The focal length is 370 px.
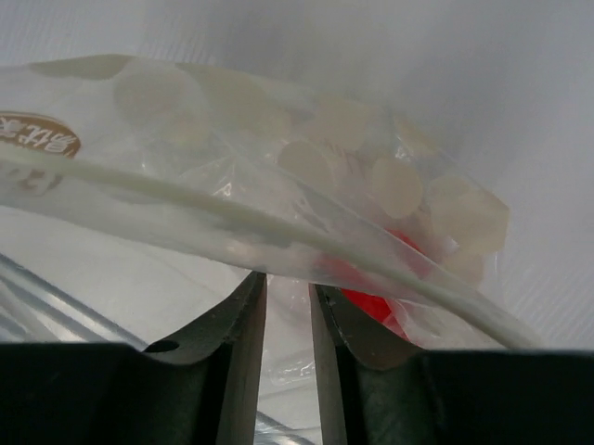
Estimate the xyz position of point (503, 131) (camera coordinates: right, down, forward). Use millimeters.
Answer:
(115, -53, 201)

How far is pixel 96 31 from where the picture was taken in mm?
226

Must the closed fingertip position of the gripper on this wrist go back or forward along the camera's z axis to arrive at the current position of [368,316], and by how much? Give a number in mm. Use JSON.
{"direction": "back", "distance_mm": 55}

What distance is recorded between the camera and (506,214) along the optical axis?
0.681ft

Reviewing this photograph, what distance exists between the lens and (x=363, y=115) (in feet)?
0.69

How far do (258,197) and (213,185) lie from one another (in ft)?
0.09

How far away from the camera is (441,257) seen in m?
0.21

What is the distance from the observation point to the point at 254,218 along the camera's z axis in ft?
0.71

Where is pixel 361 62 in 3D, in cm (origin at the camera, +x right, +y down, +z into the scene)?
(3.7, -9.3, 20.5)

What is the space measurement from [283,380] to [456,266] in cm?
13.9

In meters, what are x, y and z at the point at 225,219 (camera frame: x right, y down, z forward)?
(-0.043, -0.004, 0.218)

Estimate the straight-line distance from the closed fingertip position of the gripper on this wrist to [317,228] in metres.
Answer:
0.07

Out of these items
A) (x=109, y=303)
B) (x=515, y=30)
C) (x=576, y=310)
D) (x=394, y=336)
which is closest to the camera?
(x=394, y=336)

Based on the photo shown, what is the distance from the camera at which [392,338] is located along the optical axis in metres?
0.08

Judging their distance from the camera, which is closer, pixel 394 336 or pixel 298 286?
pixel 394 336

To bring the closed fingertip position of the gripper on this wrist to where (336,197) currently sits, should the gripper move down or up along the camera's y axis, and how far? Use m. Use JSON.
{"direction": "up", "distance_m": 0.037}

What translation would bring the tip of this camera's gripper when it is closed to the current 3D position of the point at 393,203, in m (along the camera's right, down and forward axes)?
(0.059, -0.033, 0.062)

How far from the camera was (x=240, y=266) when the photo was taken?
23.5 cm

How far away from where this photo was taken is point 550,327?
217 mm

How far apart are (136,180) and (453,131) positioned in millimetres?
186

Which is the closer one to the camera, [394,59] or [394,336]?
[394,336]

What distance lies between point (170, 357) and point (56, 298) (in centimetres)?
26.3

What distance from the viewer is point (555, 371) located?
3.3 centimetres

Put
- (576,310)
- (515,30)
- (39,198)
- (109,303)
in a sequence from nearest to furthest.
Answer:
(515,30) → (576,310) → (39,198) → (109,303)

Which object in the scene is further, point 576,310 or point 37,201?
point 37,201

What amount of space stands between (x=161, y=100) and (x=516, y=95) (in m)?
0.20

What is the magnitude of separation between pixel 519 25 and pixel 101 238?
288 mm
